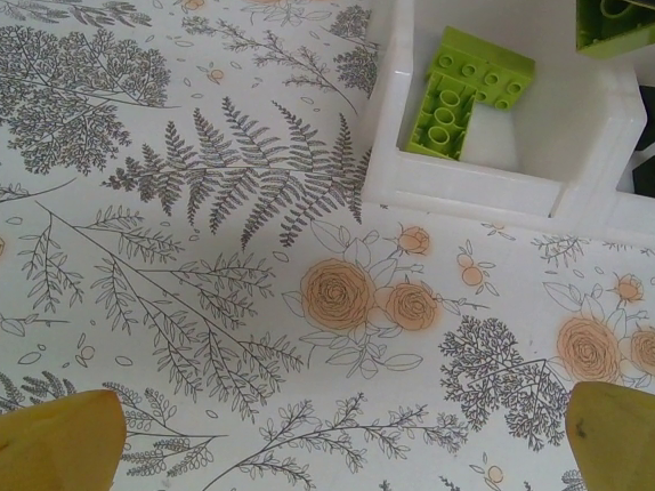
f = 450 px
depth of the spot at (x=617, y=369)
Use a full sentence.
From the viewpoint of this photo, the spot at (x=617, y=369) is 24.6 centimeters away.

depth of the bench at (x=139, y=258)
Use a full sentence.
From the viewpoint of this photo, the bench at (x=139, y=258) is 22.7 centimeters away.

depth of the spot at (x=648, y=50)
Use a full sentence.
From the viewpoint of this photo, the spot at (x=648, y=50) is 32.4 centimeters away.

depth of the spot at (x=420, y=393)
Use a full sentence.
From the viewpoint of this photo, the spot at (x=420, y=393) is 22.3 centimeters away.

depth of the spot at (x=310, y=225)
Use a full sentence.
From the viewpoint of this photo, the spot at (x=310, y=225) is 25.0 centimeters away.

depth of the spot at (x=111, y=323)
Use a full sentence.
From the viewpoint of this photo, the spot at (x=111, y=323) is 21.2 centimeters away.

